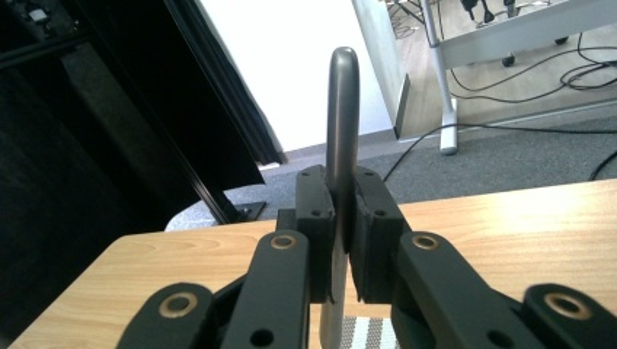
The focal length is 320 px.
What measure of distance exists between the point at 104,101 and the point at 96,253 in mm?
630

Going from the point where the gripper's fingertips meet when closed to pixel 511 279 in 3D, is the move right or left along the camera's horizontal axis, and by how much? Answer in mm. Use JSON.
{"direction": "right", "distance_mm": 145}

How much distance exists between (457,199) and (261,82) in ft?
5.427

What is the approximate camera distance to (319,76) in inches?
65.92

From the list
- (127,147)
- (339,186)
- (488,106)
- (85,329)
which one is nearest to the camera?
(339,186)

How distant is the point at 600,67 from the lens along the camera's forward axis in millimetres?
1456

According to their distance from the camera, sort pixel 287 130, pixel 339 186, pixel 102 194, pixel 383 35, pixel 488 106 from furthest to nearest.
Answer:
pixel 287 130, pixel 383 35, pixel 488 106, pixel 102 194, pixel 339 186

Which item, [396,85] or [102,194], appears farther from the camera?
[396,85]

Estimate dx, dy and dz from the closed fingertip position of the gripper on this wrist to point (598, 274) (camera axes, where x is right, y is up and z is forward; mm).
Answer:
(191, -62, 104)

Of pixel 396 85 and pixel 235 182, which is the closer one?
pixel 235 182

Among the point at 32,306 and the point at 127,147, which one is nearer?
the point at 32,306

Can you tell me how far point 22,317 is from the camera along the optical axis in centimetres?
101.8

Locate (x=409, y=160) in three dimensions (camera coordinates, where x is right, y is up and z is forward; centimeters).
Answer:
(48.3, 6.3, 150.3)

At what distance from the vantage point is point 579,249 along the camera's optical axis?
235 millimetres

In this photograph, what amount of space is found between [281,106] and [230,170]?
566 millimetres

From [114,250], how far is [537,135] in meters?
1.487

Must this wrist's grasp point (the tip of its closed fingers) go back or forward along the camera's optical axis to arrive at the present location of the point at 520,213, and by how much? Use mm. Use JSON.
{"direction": "forward", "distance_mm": 169}

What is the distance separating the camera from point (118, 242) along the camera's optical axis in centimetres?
58.8

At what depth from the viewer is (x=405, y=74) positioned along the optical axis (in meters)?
2.148

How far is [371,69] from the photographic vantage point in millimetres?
1555

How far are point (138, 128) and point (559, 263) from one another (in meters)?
1.538

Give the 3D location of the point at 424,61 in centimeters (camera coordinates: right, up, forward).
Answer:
(90.4, 87.3, 245.1)

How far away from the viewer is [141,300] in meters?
0.410

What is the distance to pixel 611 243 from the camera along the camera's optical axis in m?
0.229

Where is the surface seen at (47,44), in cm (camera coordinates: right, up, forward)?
(-94.1, 46.9, 113.5)

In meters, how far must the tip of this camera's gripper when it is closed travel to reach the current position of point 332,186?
0.021

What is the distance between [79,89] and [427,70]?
2.098 metres
